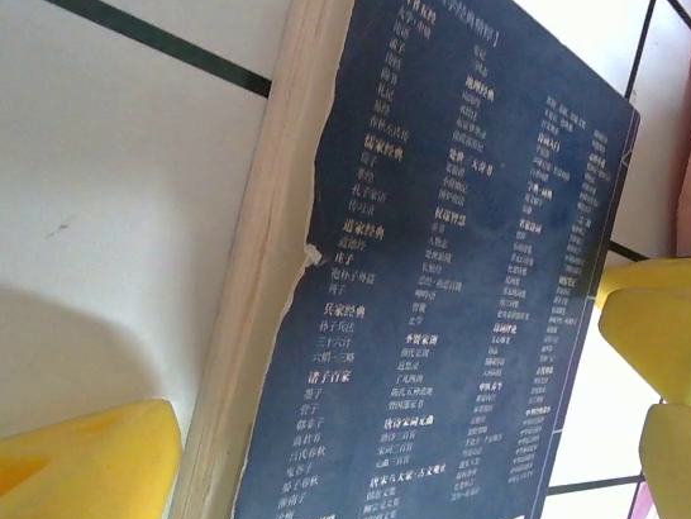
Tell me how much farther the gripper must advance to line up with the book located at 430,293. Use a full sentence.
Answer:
The gripper's remaining advance to be level with the book located at 430,293 is 35 mm.
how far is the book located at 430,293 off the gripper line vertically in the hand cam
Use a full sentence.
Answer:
Looking through the wrist camera, the vertical separation between the gripper's forward line and the book located at 430,293 is 8 mm up.
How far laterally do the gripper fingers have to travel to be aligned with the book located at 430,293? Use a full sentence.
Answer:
With respect to the gripper tips, the lateral displacement of the book located at 430,293 is 5 mm to the right.
